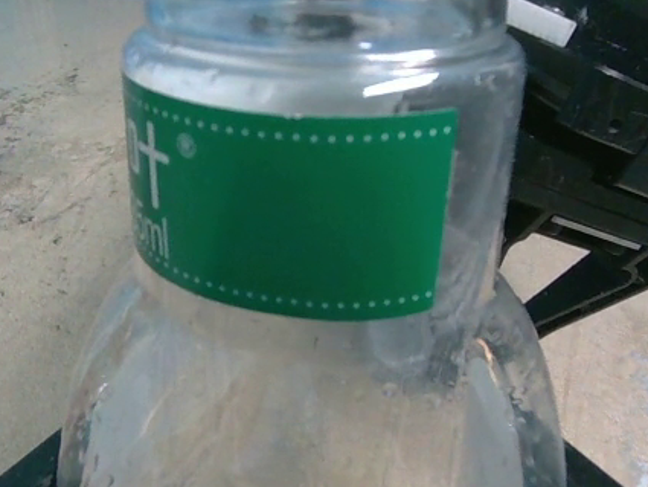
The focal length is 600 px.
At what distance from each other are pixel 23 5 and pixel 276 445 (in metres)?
0.67

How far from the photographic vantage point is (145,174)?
2.64 inches

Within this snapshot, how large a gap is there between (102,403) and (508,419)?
0.05 m

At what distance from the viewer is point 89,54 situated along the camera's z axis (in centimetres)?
47.5

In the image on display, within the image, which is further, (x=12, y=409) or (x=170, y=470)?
(x=12, y=409)

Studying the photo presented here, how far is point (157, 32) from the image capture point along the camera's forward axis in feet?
0.21

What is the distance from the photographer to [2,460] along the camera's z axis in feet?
0.57

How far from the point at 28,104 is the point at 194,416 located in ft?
1.26

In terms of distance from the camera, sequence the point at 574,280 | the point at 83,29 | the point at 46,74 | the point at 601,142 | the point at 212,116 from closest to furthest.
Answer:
the point at 212,116
the point at 601,142
the point at 574,280
the point at 46,74
the point at 83,29

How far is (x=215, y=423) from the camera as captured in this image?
0.07 m

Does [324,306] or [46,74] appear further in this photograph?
[46,74]

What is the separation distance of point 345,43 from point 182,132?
2.0 centimetres

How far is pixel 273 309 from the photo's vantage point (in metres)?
0.07

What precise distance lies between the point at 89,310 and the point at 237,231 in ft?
0.60

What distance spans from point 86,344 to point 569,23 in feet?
0.60

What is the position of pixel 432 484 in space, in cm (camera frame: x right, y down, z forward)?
(1.2, 2.7, 6.9)

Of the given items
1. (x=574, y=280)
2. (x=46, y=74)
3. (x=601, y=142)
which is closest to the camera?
(x=601, y=142)

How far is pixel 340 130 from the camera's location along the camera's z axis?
0.196 ft

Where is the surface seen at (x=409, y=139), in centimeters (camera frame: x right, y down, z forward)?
(0.9, -1.1, 6.2)

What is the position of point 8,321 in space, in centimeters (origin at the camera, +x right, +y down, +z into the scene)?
(-11.9, 2.9, 21.9)

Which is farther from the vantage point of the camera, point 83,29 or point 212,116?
point 83,29

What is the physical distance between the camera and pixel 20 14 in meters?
0.57

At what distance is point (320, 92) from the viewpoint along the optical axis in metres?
0.06
